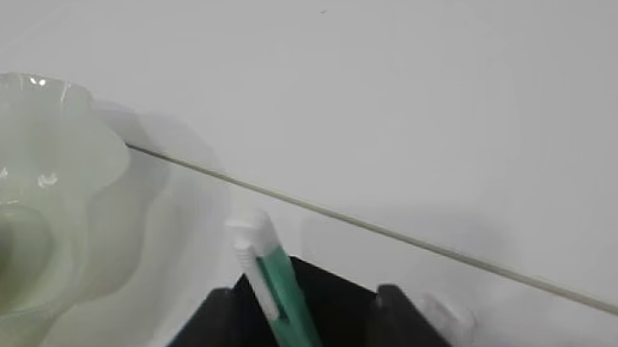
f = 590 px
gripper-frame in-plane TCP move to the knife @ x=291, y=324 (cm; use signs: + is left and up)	[0, -5]
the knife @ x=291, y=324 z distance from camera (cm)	19
